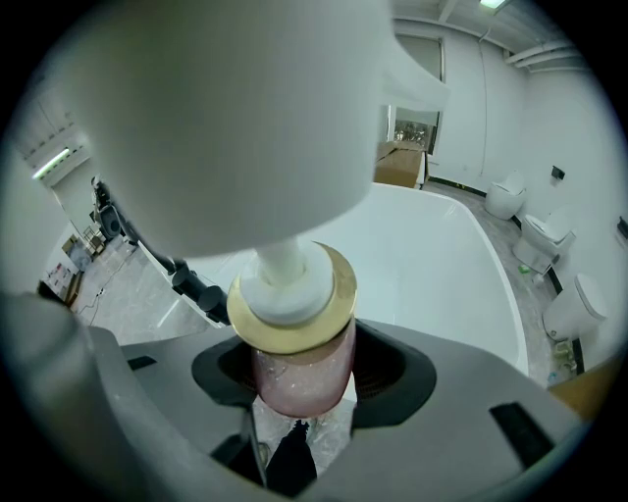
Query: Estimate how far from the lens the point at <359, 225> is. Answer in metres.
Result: 0.614
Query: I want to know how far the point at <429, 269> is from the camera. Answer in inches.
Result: 18.5
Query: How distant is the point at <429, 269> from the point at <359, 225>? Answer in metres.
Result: 0.326
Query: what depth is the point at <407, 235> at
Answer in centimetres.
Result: 53.5
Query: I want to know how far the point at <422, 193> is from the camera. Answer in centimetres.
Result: 51.6
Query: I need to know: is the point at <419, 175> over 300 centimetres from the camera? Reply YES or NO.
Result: NO.
